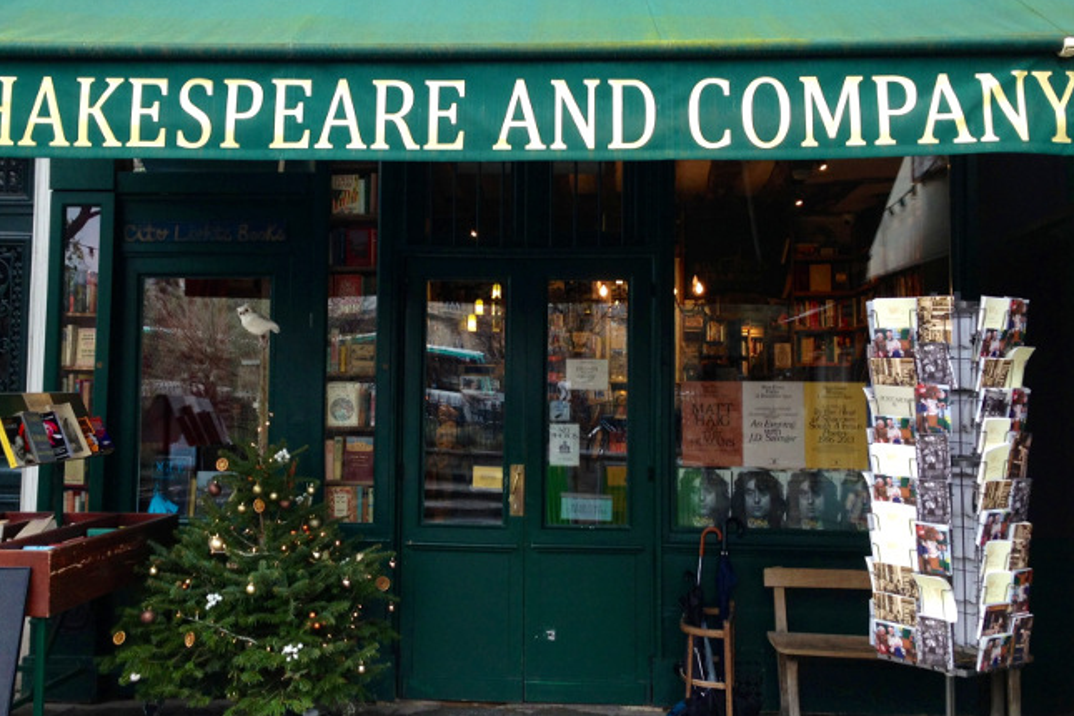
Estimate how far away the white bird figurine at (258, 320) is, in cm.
640.6
